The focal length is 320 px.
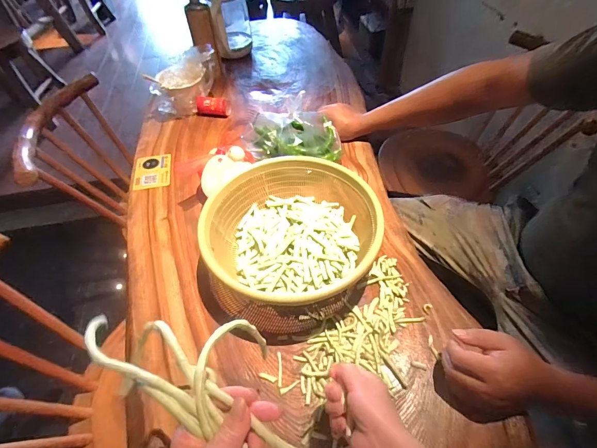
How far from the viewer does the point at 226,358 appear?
0.544 metres

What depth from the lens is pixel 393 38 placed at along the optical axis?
196.5cm

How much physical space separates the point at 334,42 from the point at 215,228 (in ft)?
6.860

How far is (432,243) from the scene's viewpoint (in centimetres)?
84.3

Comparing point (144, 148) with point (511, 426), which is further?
point (144, 148)

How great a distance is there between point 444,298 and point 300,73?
94.8cm

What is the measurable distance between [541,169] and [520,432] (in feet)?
3.178

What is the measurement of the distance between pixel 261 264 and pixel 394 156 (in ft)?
2.751

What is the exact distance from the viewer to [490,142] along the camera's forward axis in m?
1.167

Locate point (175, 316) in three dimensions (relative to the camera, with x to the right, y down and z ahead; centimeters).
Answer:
(-22.4, 16.7, 59.0)

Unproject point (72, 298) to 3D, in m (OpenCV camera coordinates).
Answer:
(-1.060, 0.347, 1.521)

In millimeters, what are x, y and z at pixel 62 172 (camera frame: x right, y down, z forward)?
(-705, -153, 967)

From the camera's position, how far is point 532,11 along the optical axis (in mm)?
1088

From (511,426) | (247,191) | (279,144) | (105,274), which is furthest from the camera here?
(105,274)

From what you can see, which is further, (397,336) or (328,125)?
(328,125)

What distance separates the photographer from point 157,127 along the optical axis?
38.72 inches

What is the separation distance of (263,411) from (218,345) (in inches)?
12.29

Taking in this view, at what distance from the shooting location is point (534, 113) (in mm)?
1025

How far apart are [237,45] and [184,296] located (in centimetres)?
104.5

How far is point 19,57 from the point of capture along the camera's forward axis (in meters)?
2.010

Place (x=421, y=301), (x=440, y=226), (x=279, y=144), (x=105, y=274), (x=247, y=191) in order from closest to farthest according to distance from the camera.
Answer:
(x=421, y=301)
(x=247, y=191)
(x=279, y=144)
(x=440, y=226)
(x=105, y=274)

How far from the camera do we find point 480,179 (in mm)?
1145

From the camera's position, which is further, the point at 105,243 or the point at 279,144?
the point at 105,243
